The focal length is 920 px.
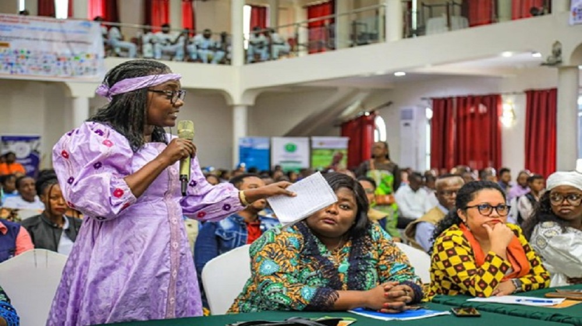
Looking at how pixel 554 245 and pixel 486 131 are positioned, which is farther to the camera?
pixel 486 131

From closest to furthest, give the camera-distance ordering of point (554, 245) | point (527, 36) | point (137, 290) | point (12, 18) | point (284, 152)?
point (137, 290) → point (554, 245) → point (527, 36) → point (12, 18) → point (284, 152)

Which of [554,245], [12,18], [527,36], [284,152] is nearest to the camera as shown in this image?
[554,245]

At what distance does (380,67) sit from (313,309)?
1107 cm

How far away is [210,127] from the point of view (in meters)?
20.4

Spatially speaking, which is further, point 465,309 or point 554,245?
point 554,245

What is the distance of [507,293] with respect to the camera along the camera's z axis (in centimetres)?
355

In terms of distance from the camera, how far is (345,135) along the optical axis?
19.9m

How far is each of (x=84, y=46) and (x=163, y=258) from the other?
11975 millimetres

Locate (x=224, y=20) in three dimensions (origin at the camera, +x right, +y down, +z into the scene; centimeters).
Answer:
(-147, -317, 2041)

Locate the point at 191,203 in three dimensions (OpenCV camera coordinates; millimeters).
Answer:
(-327, 132, 3004)

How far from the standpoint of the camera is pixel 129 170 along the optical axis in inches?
110

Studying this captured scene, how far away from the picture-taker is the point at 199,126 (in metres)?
20.0

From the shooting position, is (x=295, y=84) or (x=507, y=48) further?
(x=295, y=84)

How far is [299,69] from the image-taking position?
1550 cm

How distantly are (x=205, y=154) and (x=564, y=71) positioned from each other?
10.6m

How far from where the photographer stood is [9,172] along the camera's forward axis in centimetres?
1561

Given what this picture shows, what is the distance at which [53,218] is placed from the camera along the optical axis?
4984 millimetres

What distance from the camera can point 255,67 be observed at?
16594mm

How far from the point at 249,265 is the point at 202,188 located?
26.9 inches

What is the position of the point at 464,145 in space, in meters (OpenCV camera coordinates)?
(3.13, -0.32, 16.53)

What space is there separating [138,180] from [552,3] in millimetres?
9405

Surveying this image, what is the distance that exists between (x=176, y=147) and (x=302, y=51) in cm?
1329
